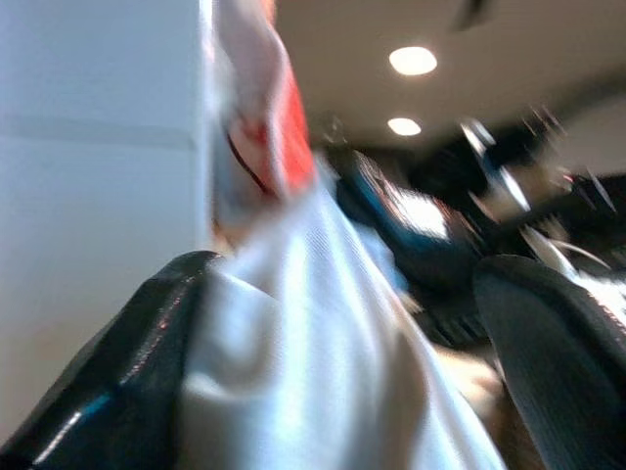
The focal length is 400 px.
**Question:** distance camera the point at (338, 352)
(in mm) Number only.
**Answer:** 87

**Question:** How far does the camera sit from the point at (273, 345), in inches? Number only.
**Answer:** 3.2

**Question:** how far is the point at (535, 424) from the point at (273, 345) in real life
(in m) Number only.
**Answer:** 0.055

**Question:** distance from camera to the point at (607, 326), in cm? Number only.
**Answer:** 6.6

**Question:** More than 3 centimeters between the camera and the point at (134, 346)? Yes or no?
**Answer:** Yes

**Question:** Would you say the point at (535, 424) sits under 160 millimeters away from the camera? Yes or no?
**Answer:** Yes

